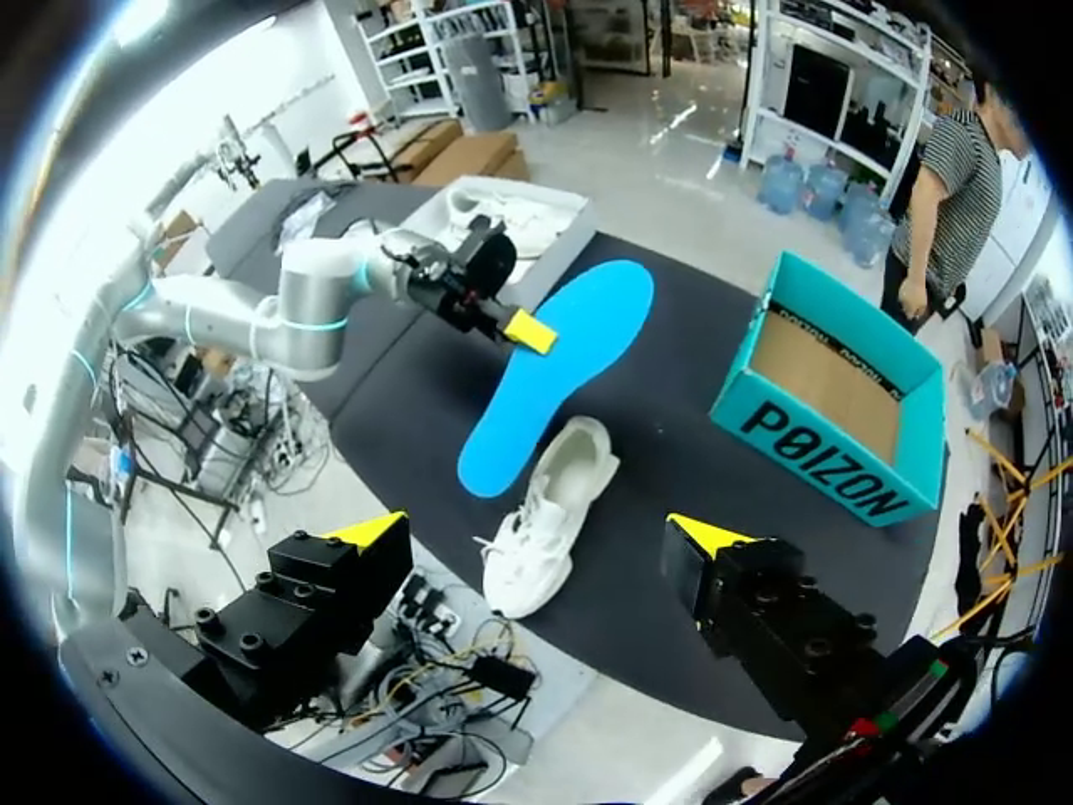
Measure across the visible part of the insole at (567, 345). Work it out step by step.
Real span ~ 25.9 cm
Opposite edges: (458, 473), (639, 263)
Apparent span = sqrt((639 - 458)**2 + (473 - 263)**2) = 277 px
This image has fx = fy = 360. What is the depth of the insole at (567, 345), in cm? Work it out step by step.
Depth = focal length * real span / apparent span = 360 * 25.9 / 277 = 33.7 cm
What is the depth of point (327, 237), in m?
0.959
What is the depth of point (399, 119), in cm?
361.2
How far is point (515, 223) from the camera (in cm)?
68.0
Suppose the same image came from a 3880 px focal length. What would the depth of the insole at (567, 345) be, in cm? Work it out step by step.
Depth = focal length * real span / apparent span = 3880 * 25.9 / 277 = 362.8 cm
